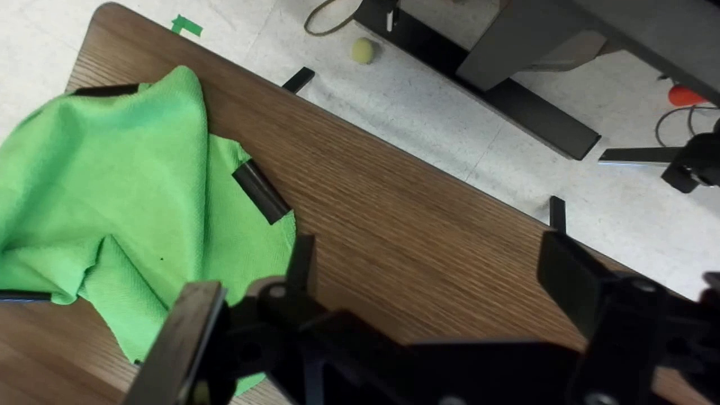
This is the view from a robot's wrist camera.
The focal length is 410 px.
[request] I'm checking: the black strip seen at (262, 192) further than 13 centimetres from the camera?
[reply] Yes.
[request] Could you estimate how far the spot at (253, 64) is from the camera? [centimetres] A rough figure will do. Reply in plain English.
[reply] About 110 centimetres.
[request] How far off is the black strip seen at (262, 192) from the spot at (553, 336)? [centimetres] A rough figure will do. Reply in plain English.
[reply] Approximately 24 centimetres.
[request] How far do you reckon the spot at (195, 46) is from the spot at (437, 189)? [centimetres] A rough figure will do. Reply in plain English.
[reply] Somewhere around 21 centimetres.
